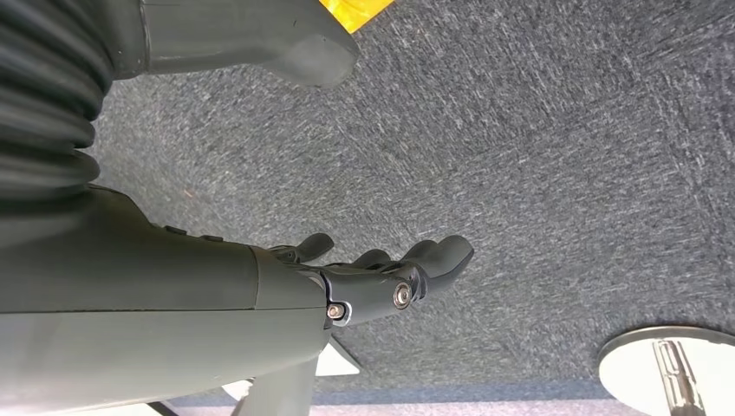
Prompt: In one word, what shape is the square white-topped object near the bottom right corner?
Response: Round

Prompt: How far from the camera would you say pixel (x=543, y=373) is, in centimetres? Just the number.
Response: 59

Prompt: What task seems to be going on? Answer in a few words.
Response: Unclear; no object is being handled

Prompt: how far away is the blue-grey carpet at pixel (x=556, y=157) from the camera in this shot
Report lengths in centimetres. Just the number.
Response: 38

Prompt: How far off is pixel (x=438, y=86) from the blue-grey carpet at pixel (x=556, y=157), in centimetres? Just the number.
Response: 14

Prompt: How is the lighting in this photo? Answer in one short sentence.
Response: The scene is brightly lit, with some pale areas near the bottom looking washed out.

